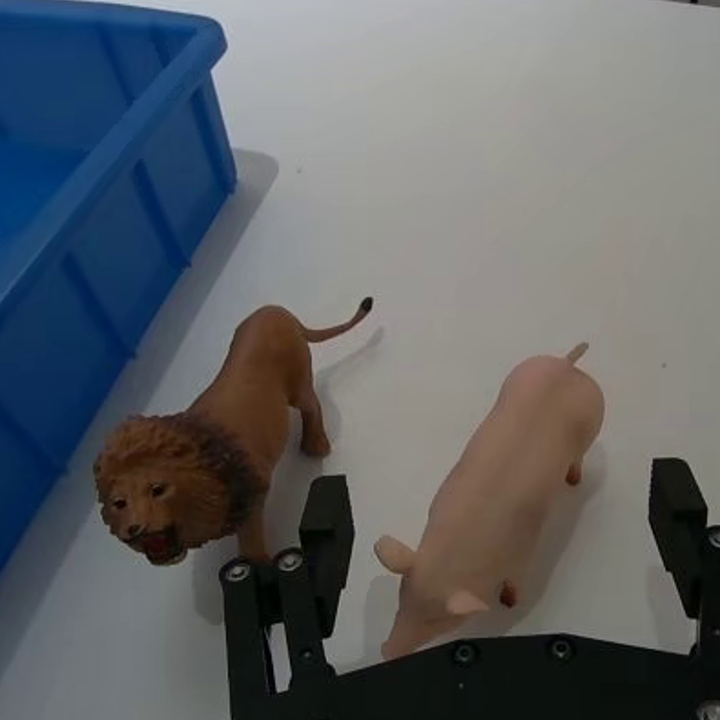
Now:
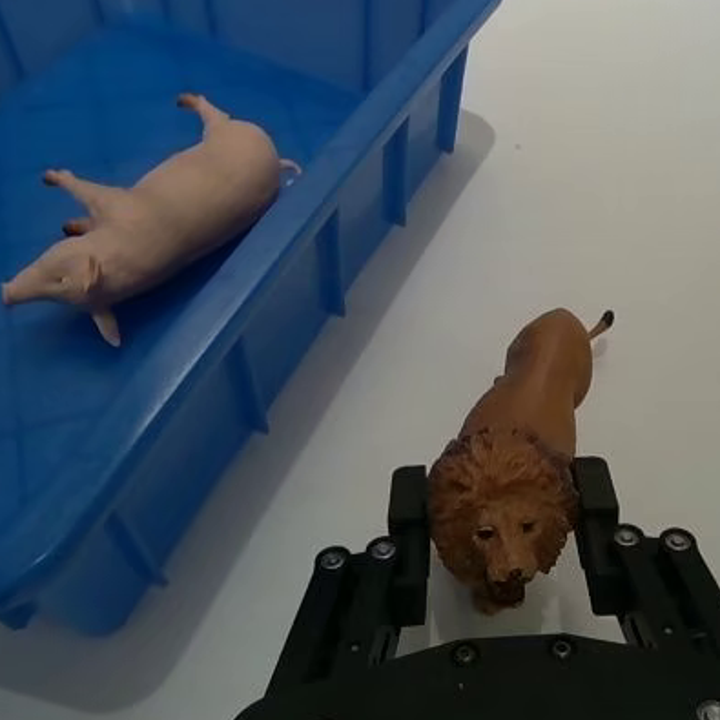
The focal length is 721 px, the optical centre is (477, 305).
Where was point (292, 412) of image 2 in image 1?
[95, 450]
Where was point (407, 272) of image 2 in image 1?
[198, 305]
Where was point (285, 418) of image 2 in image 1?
[89, 457]
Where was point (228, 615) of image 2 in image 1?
[44, 636]
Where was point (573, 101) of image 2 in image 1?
[350, 119]
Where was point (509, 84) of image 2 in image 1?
[289, 118]
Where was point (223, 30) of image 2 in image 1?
[8, 130]
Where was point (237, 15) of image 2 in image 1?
[15, 114]
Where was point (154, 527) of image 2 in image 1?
out of view
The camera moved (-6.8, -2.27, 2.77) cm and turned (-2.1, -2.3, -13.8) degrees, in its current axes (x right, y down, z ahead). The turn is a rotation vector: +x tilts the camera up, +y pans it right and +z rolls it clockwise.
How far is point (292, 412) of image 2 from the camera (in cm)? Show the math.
Same point in image 1: (95, 450)
Lens distortion: small
Without the rotation = (95, 450) rotated by (2.1, 2.3, 13.8) degrees = (113, 331)
Parallax in x = 113 - 292 = -179 px
Pixels from centre = 113 - 477 = -364 px
Depth = (focal length * move right - pixels from centre * move ahead) / parallax = (721 * (-6.8) - (-364) * 2.77) / (-179) = (-4902.8 - (-1008.28)) / (-179) = -3894.52 / (-179) = 21.8 cm
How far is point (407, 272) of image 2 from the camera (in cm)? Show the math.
Same point in image 1: (198, 305)
Lens distortion: small
Without the rotation = (198, 305) rotated by (2.1, 2.3, 13.8) degrees = (241, 217)
Parallax in x = 241 - 407 = -166 px
Pixels from centre = 241 - 477 = -236 px
Depth = (focal length * move right - pixels from centre * move ahead) / parallax = (721 * (-6.8) - (-236) * 2.77) / (-166) = (-4902.8 - (-653.72)) / (-166) = -4249.08 / (-166) = 25.6 cm
